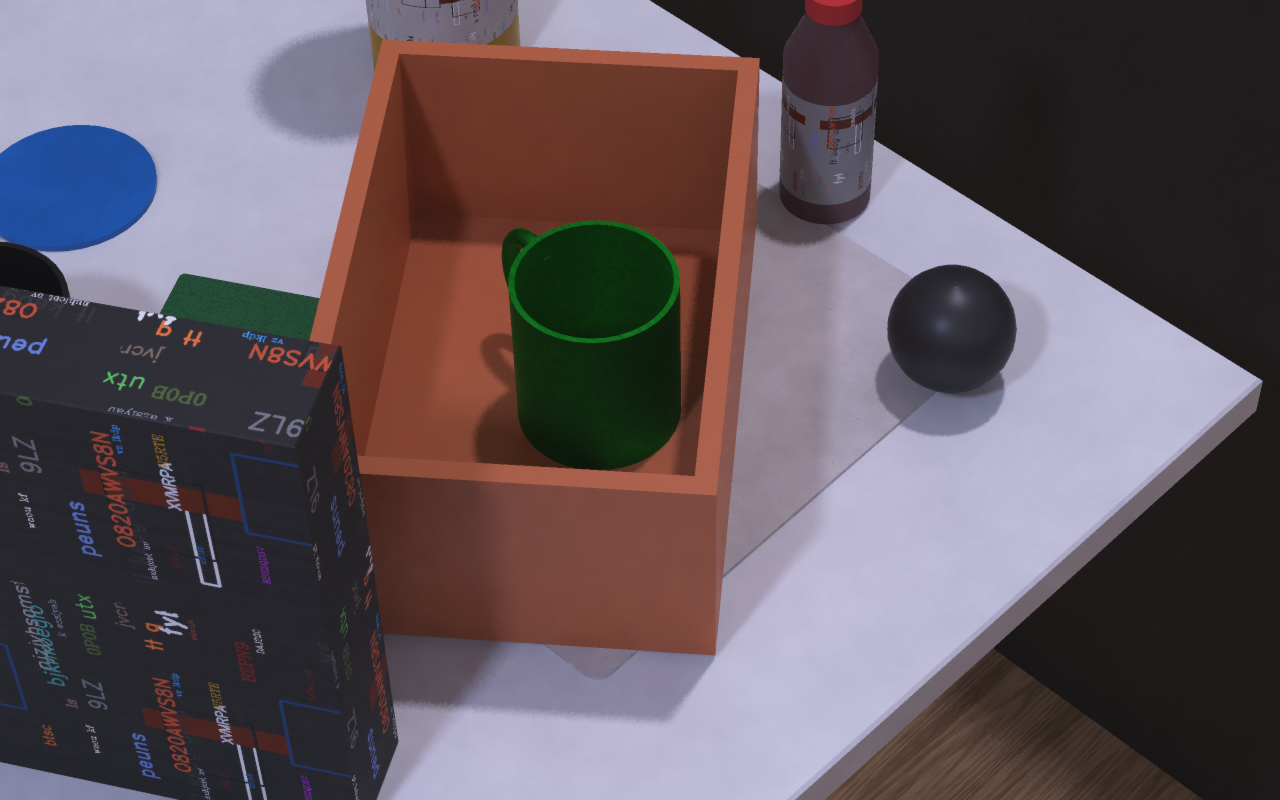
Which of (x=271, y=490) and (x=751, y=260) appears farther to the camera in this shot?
(x=751, y=260)

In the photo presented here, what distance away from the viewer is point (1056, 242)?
6.333 feet

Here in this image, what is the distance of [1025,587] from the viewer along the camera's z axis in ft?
4.386

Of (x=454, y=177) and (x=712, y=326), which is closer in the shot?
(x=712, y=326)

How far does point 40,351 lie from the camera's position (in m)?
1.078

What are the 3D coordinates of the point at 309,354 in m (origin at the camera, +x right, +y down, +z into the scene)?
(-0.131, -0.018, 1.074)

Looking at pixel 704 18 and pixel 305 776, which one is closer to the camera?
pixel 305 776

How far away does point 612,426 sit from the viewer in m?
1.361

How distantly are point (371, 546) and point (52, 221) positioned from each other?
1.183ft

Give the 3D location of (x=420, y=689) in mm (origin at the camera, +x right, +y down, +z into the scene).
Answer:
(-105, 139, 1301)

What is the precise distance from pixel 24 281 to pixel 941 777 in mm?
1072

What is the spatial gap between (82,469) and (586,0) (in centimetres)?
64.8

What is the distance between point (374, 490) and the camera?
1.240 meters

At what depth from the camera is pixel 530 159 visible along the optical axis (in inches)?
58.04

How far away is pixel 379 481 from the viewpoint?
123.5 centimetres

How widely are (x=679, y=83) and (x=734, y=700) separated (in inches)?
13.26

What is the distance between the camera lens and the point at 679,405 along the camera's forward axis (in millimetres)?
1398
